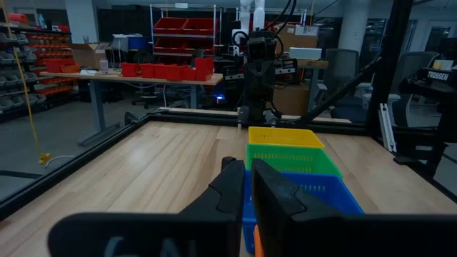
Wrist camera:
Q1. How far away from the viewer does the blue basket at x=324, y=185 sit, in inches?
A1. 14.5 in.

Q2. My fingers vs the green basket at x=305, y=160: how far apart, left to right, in inches?
A2. Right: 5.7 in.

Q3. The blue basket at x=324, y=185, left of the hand or right of it?
A3. Right.

Q4. From the end effector's own viewpoint, up or down to point at the blue basket at x=324, y=185?
A4. Down.

Q5. how far in front of the tool tip is the green basket at x=305, y=160, along the approach
I need it in inches.
A5. 13.3 in.

